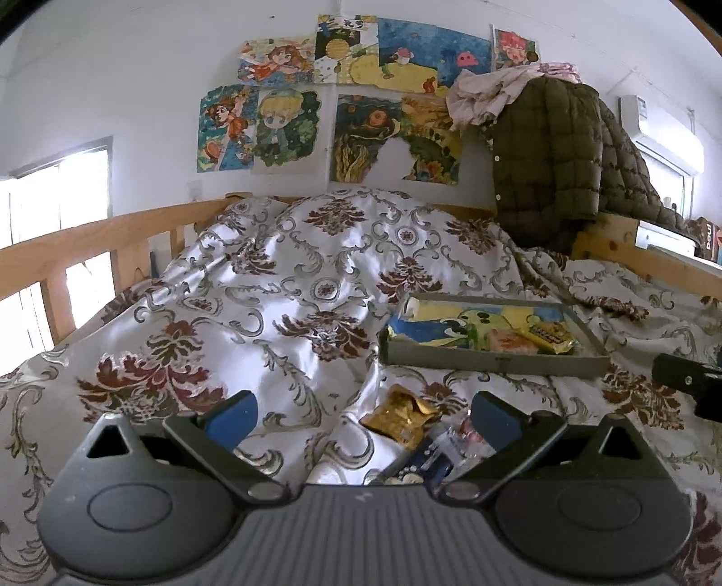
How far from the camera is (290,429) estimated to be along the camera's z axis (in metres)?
0.309

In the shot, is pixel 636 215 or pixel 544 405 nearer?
pixel 544 405

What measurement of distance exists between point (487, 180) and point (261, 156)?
95.1cm

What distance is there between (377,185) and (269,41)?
809 millimetres

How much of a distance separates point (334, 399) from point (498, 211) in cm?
99.1

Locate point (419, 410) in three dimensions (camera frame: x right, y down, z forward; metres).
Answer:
(0.061, 0.109, 0.362)

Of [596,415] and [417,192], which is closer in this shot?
[596,415]

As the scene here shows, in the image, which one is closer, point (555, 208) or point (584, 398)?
point (584, 398)

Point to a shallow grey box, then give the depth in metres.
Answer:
[491,360], 0.448 metres

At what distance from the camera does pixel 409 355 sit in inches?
18.59

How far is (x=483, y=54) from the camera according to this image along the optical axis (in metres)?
1.091

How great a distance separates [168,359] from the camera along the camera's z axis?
1.013ft

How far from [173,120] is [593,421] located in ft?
5.394

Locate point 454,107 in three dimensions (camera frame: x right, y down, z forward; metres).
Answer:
(0.353, -0.814, 1.114)

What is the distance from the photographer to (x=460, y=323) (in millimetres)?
627

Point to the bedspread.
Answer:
(293, 293)

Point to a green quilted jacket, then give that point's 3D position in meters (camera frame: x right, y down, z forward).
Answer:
(555, 157), at (0.585, -0.479, 0.832)

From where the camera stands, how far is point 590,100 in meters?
0.754

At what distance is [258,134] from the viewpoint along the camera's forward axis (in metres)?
1.158

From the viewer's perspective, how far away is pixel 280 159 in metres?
1.204

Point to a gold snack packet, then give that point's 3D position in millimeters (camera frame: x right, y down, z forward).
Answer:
[400,416], at (37, 110, 343)
